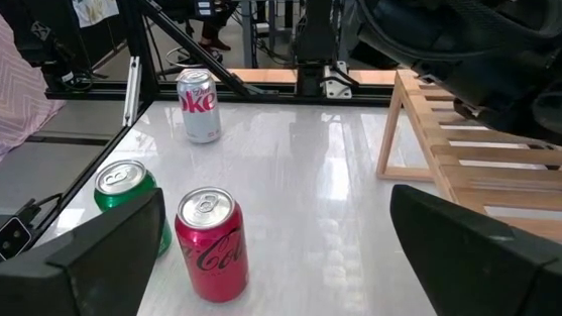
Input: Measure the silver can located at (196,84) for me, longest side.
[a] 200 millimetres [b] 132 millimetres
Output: b
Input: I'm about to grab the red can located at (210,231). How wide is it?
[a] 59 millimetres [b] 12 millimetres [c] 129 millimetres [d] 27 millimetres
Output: a
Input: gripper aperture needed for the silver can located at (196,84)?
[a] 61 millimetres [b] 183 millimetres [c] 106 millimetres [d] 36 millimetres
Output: a
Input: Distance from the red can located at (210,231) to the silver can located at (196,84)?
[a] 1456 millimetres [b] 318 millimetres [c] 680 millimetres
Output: b
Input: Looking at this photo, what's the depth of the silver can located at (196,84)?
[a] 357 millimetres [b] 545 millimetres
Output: b
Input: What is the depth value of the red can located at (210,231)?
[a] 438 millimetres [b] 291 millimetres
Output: b
